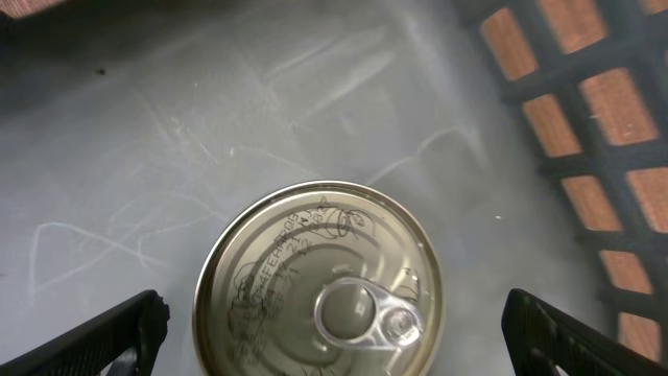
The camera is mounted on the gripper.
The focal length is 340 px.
So how far away from us is the point at 629,44 in this picture? Tell me briefly. Around 0.098 meters.
What's the z-distance of the point at 26,70 from the camera? Tell me briefly. I'd estimate 0.110 meters.
Estimate the depth separation of the point at 468,267 relative to the point at 650,196. Tell me briefly. Close to 0.037 meters.
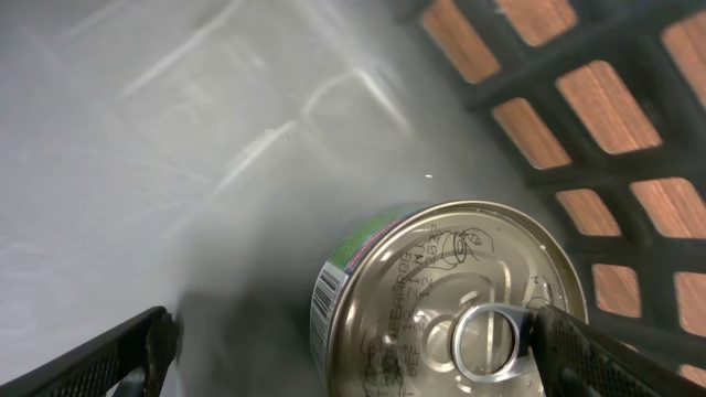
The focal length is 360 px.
So how far away from us is the point at 653,236 in this picture? Tell me briefly. Around 0.098 meters.
What's the z-distance of the point at 536,176 from the camera? Tell me briefly. I'd estimate 0.116 meters.
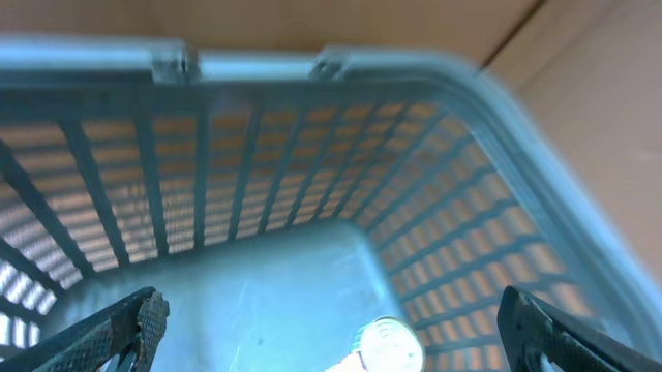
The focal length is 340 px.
So how far away from us is the point at 291,309 in this picture? Tell me briefly. Around 0.387 meters.
What's the z-distance of the point at 565,208 from the camera? Tell me briefly. I'd estimate 0.258 meters.
